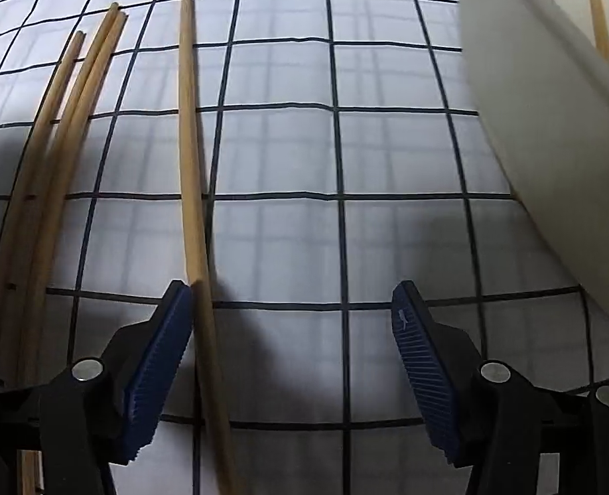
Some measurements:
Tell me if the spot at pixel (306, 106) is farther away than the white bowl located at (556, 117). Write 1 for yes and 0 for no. 1
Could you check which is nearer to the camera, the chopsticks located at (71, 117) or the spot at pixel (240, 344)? The spot at pixel (240, 344)
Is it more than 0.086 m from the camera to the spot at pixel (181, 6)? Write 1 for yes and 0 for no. 1
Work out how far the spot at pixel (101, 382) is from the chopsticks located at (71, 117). 0.133 m
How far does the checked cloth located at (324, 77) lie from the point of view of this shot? 0.163 m
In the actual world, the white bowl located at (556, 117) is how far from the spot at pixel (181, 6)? 0.182 m
